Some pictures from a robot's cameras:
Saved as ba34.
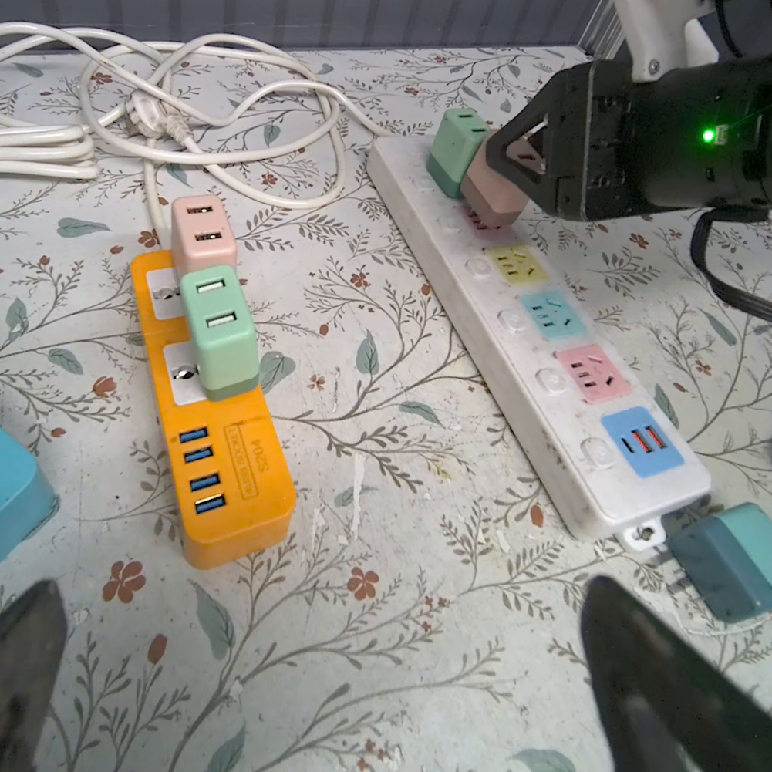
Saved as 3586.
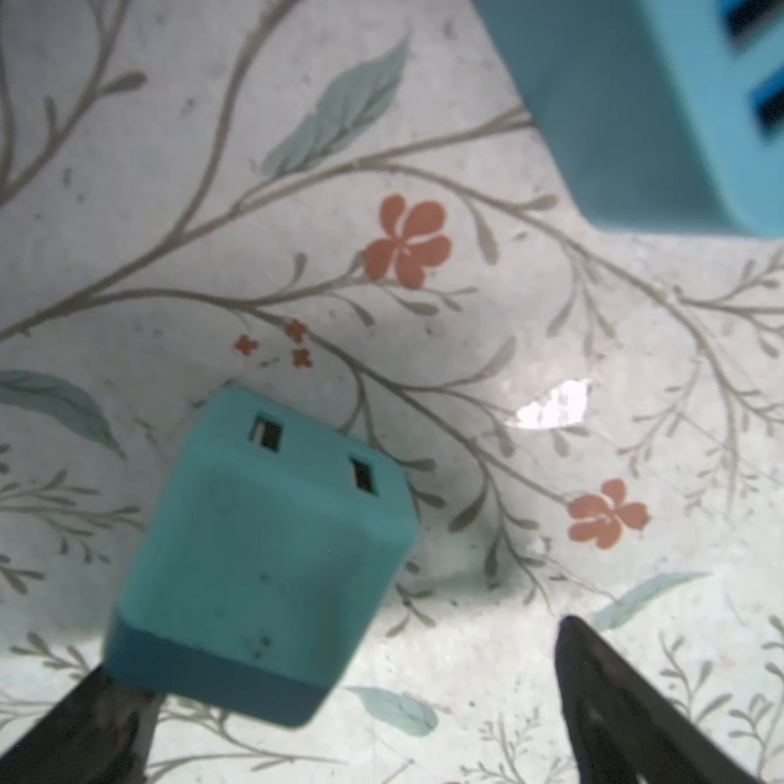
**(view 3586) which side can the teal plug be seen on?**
left

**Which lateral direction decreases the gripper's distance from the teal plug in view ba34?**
left

